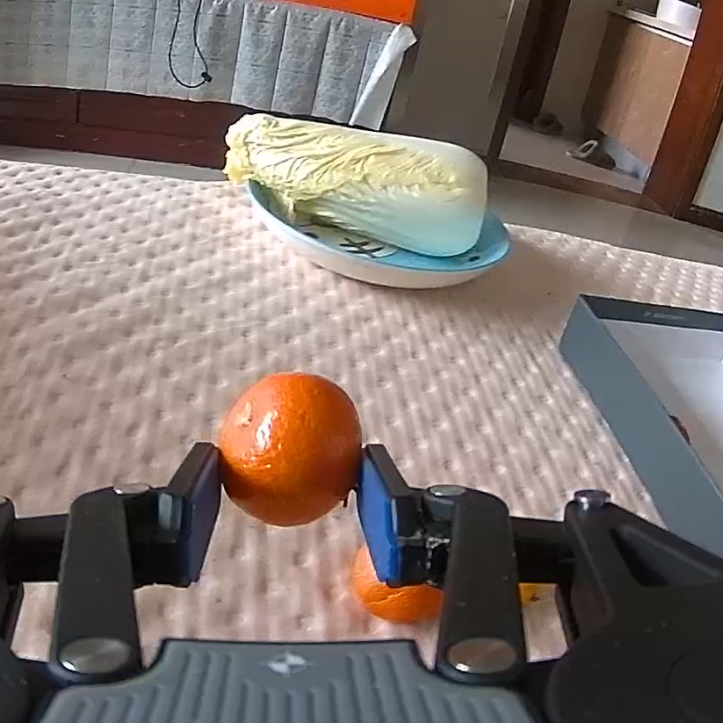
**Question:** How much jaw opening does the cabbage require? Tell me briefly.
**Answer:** The cabbage has a width of 2.9 inches.

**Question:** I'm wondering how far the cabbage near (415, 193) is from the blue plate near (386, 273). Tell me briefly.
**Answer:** The distance from the blue plate near (386, 273) to the cabbage near (415, 193) is 2.7 inches.

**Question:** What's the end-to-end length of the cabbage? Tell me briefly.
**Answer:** The longest visible dimension of the cabbage is 7.6 inches.

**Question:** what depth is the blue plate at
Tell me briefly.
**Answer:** From the viewpoint of this photo, the blue plate is 16.5 inches away.

